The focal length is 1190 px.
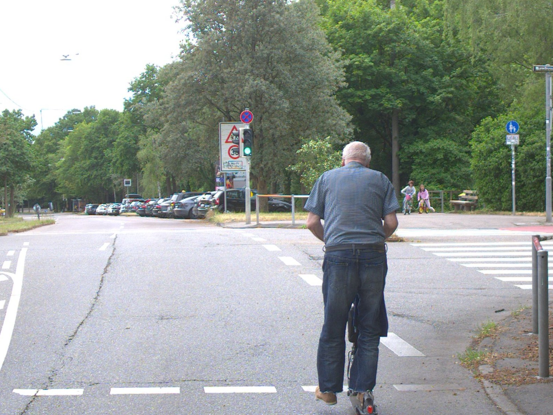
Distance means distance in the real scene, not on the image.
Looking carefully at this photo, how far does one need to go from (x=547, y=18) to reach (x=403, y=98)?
1442cm

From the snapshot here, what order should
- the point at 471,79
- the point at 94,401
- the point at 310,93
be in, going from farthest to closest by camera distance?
the point at 471,79, the point at 310,93, the point at 94,401

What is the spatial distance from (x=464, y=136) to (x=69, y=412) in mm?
49036

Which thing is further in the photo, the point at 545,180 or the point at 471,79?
the point at 471,79

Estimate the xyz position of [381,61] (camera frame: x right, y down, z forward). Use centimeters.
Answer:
(482, -666, 5475)

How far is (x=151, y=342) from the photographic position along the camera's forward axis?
11.2m

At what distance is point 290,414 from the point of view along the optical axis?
8.00 meters

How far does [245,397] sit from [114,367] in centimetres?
161

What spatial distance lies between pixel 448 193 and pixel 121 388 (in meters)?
45.7

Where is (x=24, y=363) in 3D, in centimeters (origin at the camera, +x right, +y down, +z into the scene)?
(-214, 131, 1012)

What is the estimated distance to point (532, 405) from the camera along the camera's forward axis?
812 cm

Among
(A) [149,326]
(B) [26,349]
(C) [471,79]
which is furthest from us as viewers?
(C) [471,79]

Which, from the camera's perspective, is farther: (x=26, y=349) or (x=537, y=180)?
(x=537, y=180)

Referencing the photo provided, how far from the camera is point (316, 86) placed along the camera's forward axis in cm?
4609

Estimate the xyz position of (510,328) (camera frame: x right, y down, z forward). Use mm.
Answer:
(2390, 1226, 12197)

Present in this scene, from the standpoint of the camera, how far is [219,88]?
46.6 meters

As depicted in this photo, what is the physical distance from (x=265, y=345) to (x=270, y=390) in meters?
2.29

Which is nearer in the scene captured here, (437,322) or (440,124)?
(437,322)

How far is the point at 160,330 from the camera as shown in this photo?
12.0 meters

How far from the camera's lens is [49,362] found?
1011 cm

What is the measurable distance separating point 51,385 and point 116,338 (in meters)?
2.65

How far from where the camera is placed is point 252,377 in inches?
371

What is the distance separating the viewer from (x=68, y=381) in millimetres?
9111
